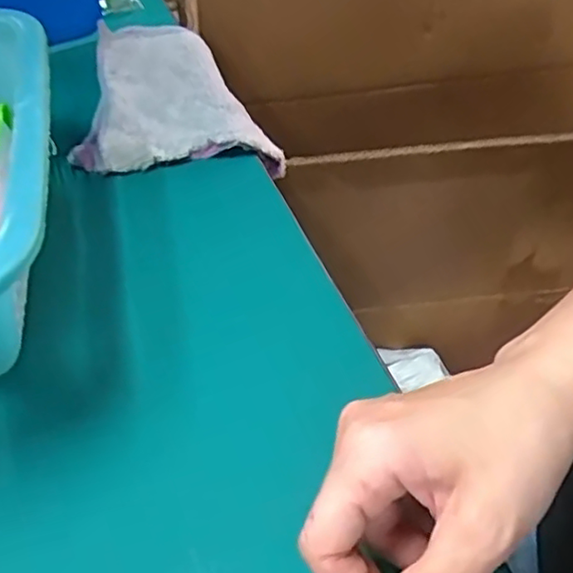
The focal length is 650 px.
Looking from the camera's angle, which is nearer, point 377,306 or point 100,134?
point 100,134

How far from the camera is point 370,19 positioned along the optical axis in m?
0.791

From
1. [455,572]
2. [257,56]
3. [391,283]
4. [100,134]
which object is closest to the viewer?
[455,572]

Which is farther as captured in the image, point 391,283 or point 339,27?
point 339,27

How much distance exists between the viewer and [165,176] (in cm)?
43.1

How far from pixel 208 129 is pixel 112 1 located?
0.254m

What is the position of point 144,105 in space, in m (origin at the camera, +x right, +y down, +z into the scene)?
(-0.103, -0.131, 0.476)

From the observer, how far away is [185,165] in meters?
0.435

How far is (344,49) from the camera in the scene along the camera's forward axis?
0.813 metres

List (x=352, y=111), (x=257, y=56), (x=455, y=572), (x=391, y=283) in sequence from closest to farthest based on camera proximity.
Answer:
1. (x=455, y=572)
2. (x=391, y=283)
3. (x=257, y=56)
4. (x=352, y=111)

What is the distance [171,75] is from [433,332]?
0.329 m

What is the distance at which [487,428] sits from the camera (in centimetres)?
21.2

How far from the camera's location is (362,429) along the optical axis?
216 mm

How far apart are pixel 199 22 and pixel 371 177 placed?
33.4 cm

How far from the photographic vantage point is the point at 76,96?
532mm

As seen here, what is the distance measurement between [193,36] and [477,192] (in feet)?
0.894

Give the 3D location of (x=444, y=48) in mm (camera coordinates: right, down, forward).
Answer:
(204, -308, 841)

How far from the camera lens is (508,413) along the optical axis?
0.711 ft

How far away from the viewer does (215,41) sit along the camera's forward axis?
723 mm

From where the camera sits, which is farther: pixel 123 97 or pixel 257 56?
pixel 257 56

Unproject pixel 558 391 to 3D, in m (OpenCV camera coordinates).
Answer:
(0.094, 0.036, 0.225)

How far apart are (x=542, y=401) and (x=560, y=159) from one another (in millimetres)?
329

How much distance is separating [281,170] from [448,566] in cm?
31.0
